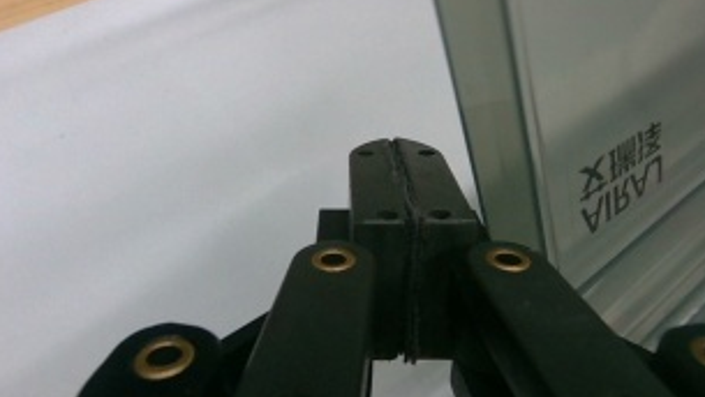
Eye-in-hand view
Along the viewing direction, how far away is the surface at (685, 167)? Answer in a sentence.

From where the picture was taken, the surface at (685, 167) is about 14.5 cm away.

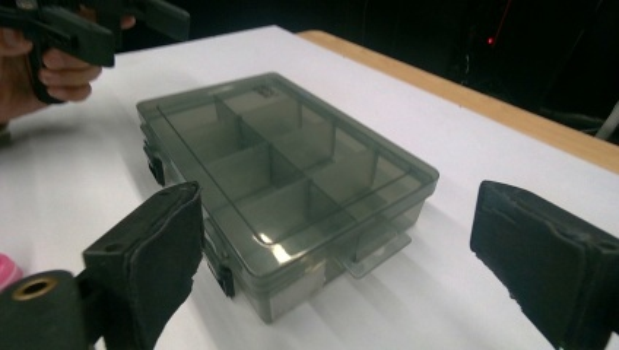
Along the viewing direction, how far away is the surface at (427, 159)? Answer in a sentence.

From where the picture was taken, the surface at (427, 159) is about 28.8 cm away.

